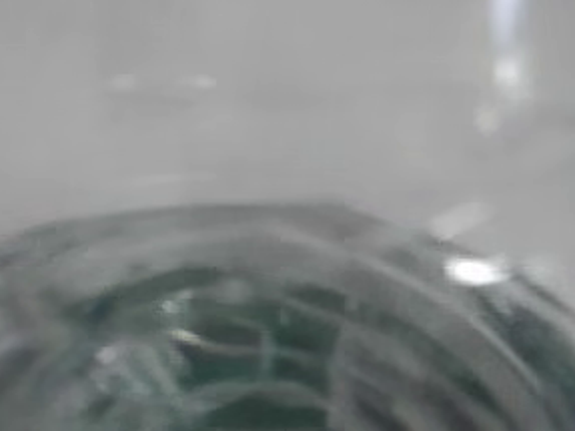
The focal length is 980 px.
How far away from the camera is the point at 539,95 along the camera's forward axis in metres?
0.297

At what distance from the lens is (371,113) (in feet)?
0.941

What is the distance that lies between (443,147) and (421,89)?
1.16 inches

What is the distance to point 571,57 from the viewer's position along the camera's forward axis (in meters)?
0.316

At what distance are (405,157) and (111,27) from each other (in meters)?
0.109

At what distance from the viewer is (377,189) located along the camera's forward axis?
25.9 cm

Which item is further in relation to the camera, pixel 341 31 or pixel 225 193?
pixel 341 31

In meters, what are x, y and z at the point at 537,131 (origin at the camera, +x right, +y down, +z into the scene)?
(0.070, -0.024, 0.283)

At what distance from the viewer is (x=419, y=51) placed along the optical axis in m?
0.315

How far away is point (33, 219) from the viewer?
0.242 metres

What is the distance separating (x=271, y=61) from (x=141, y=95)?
44 millimetres

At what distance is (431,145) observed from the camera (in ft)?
0.902

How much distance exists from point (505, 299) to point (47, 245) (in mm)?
108

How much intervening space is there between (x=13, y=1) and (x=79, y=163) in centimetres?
9.0

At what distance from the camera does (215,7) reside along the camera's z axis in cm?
33.0

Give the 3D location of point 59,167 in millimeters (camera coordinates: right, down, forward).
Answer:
(-61, -13, 259)

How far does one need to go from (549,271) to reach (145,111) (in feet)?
0.391

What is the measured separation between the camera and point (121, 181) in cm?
25.6

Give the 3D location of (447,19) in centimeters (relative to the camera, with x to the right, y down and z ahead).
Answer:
(5.3, -6.5, 33.2)
